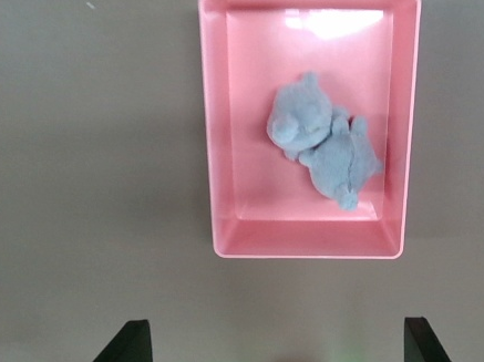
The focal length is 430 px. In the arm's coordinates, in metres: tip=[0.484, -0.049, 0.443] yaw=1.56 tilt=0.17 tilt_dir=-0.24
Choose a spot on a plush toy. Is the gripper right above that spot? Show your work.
Plush toy: at (318, 138)
Going straight down, the gripper lands at: (306, 130)
Error right in the image ≈ 0.015 m
Error up in the image ≈ -0.013 m
Image right, in the arm's axes = (cos(yaw), sin(yaw)) = (cos(1.56), sin(1.56)) = (0.011, 1.000)
Image up, in the arm's axes = (-sin(yaw), cos(yaw)) = (-1.000, 0.011)
Move = error right × image right + error up × image up = 0.015 × (0.011, 1.000) + (-0.013) × (-1.000, 0.011) = (0.013, 0.015) m
New position = tip + move = (0.484, -0.049) + (0.013, 0.015) = (0.497, -0.034) m
Distance to move = √(0.013² + 0.015²) = 0.01985 m
Lined up (within 0.02 m)? 0.01985 < 0.02, so yes
